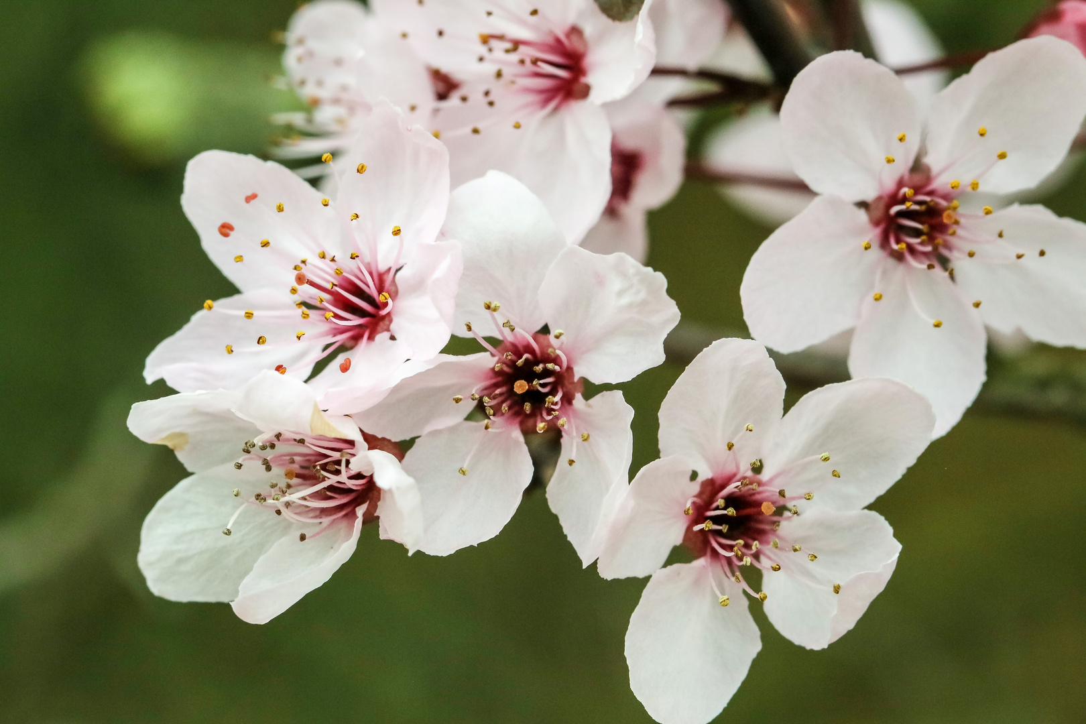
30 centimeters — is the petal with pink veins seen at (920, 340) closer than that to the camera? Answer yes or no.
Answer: Yes
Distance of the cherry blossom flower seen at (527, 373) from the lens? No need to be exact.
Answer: About 10 centimeters
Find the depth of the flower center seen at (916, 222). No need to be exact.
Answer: About 10 centimeters
